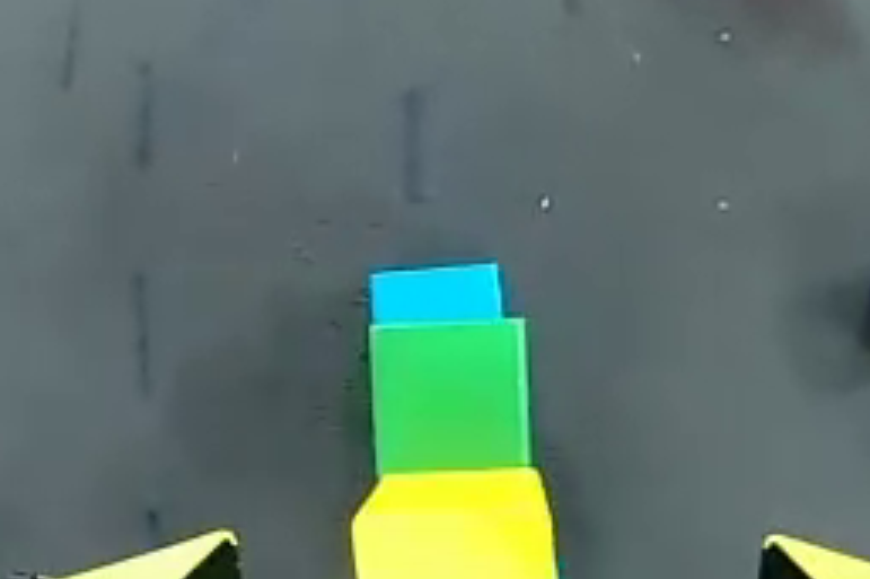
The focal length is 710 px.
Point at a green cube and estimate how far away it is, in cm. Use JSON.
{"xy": [451, 380], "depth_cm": 13.3}
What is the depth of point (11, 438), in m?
0.19
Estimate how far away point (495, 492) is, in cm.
11.6
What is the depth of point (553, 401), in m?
0.19
